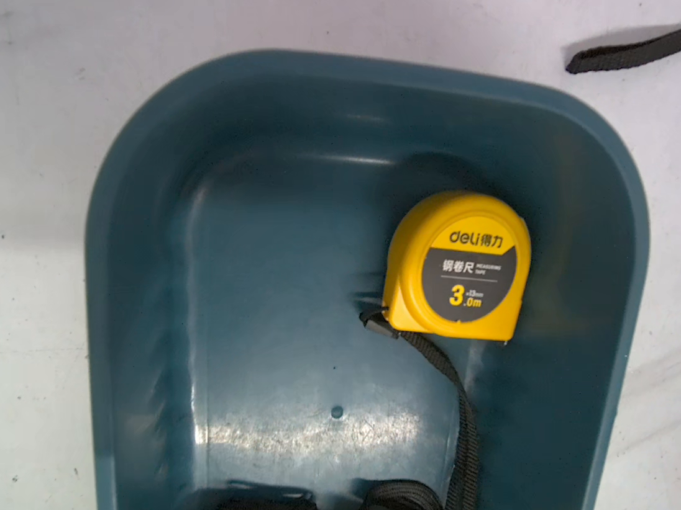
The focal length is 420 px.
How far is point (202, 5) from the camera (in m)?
0.147
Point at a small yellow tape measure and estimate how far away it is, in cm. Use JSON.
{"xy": [461, 241], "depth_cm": 15.5}
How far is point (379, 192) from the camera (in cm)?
17.3
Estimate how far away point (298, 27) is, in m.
0.154
